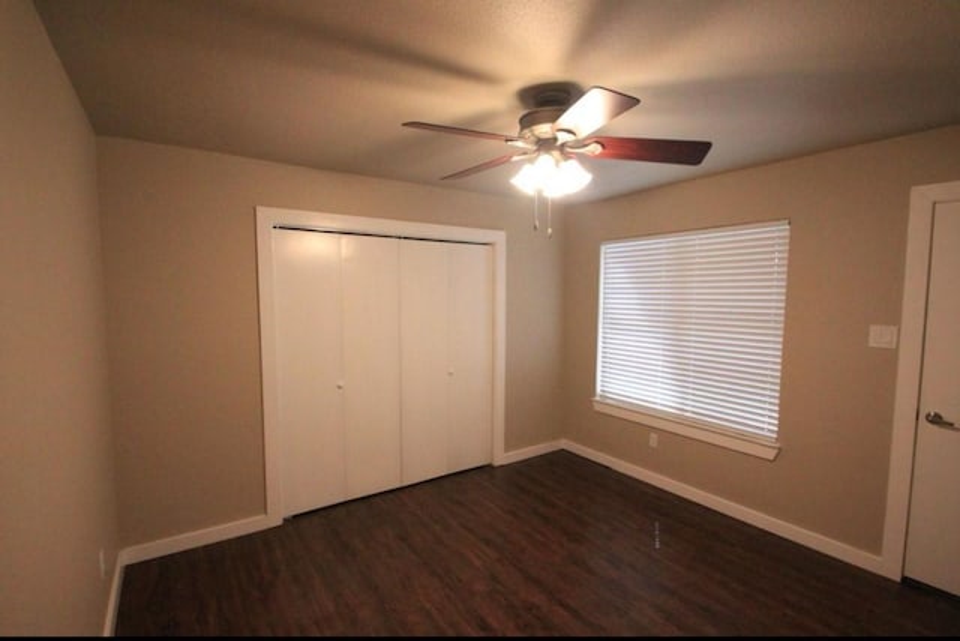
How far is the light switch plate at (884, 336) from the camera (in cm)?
220.7
